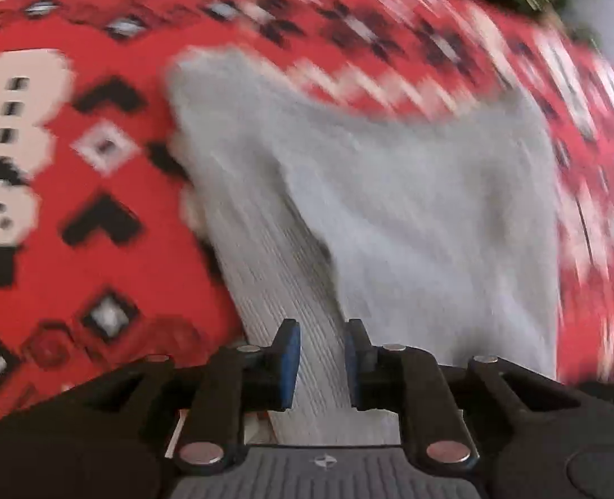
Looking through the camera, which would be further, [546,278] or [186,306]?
[546,278]

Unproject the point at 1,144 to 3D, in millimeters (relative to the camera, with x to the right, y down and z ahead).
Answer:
(-176, -58, 187)

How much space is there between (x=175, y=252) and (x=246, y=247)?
0.122 ft

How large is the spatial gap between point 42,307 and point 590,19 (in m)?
1.454

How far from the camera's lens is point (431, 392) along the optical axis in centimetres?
8.0

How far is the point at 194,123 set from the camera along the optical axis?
0.197 meters

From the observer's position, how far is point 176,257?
19.3cm

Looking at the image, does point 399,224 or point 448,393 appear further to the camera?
point 399,224

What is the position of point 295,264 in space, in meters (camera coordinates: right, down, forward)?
(-0.005, 0.007, 0.179)

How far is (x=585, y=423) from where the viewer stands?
5.9 centimetres

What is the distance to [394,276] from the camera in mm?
188

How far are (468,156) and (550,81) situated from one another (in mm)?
163

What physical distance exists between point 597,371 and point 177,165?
288 millimetres

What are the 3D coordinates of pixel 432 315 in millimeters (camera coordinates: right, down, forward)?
(59, 31, 190)

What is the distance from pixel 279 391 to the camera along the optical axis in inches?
3.71

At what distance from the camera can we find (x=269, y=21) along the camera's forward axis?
0.822ft

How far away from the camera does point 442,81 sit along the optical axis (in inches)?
10.38

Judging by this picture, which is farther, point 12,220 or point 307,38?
point 307,38

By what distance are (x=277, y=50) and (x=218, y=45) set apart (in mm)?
38

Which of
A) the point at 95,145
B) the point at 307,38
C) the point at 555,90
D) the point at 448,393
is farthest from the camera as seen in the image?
the point at 555,90

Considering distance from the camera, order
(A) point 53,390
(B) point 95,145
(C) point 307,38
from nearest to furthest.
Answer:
(A) point 53,390 → (B) point 95,145 → (C) point 307,38

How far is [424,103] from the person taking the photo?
0.829ft

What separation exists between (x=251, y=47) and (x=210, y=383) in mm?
220
